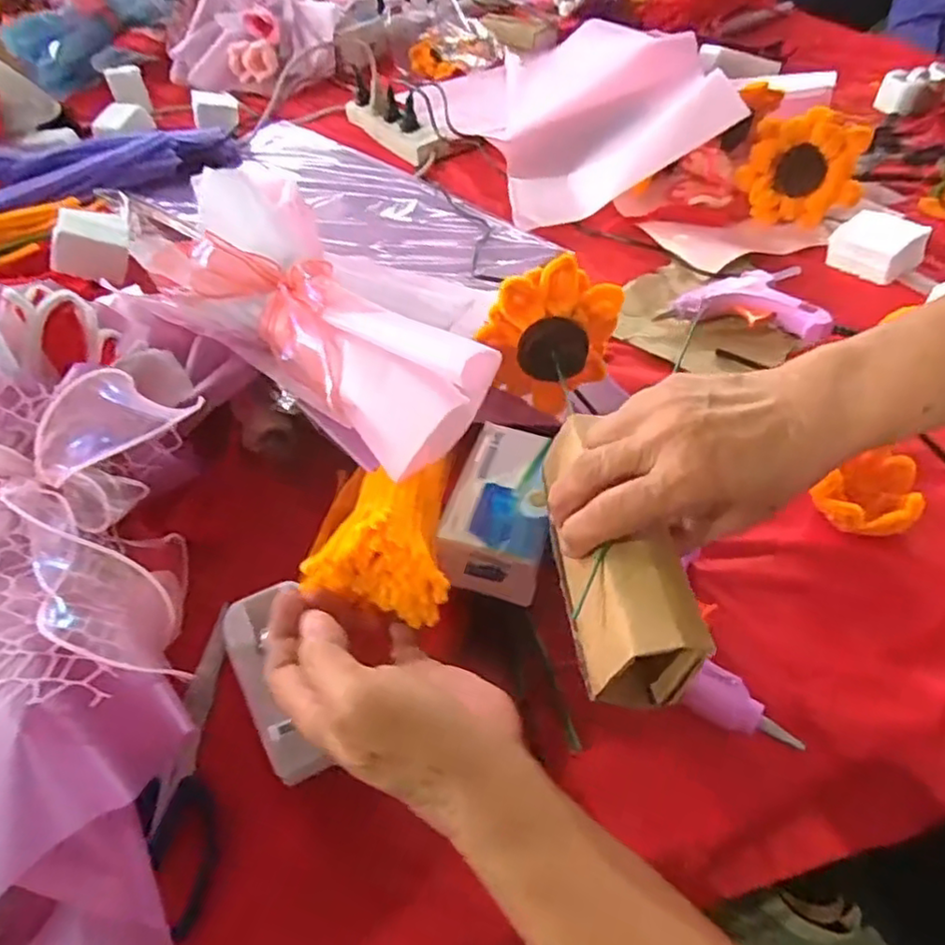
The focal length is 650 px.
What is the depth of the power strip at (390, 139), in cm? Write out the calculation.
Edge pixels: (352, 100), (439, 157)
Actual size ≈ 14.3 cm
Apparent size = sqrt((439 - 352)^2 + (157 - 100)^2) = 104 px
Depth = focal length * actual size / apparent size = 650 * 14.3 / 104 = 89.4 cm
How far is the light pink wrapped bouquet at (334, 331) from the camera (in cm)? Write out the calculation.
Edge pixels: (137, 237), (443, 456)
Actual size ≈ 26.1 cm
Apparent size = sqrt((443 - 137)^2 + (456 - 237)^2) = 376 px
Depth = focal length * actual size / apparent size = 650 * 26.1 / 376 = 45.1 cm
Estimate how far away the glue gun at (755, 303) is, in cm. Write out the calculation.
Edge pixels: (671, 301), (831, 332)
Actual size ≈ 15.1 cm
Apparent size = sqrt((831 - 671)^2 + (332 - 301)^2) = 163 px
Depth = focal length * actual size / apparent size = 650 * 15.1 / 163 = 60.2 cm
